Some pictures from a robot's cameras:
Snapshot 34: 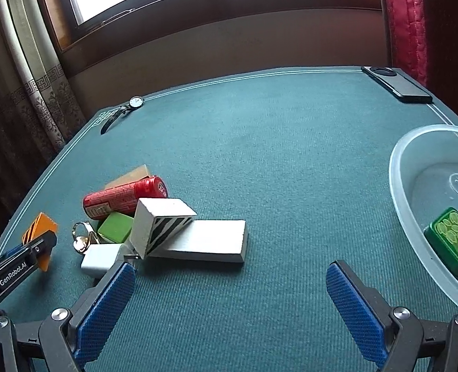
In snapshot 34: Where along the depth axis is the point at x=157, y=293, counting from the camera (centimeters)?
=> 17.2
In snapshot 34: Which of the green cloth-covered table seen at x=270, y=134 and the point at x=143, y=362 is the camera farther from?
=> green cloth-covered table seen at x=270, y=134
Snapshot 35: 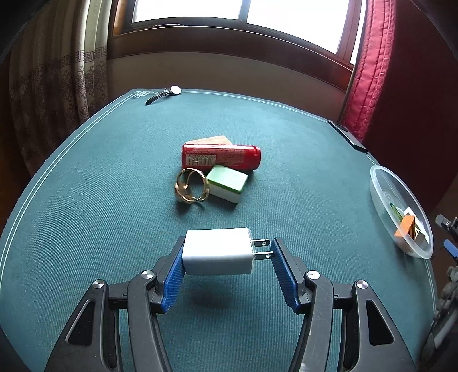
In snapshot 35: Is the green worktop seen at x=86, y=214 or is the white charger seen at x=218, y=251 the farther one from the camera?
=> green worktop
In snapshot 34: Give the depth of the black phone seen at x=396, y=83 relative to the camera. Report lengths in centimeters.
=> 33.1
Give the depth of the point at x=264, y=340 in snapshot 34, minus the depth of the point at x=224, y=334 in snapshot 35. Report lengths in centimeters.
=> 3.3
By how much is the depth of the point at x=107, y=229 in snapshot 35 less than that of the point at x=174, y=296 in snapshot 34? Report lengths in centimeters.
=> 3.1
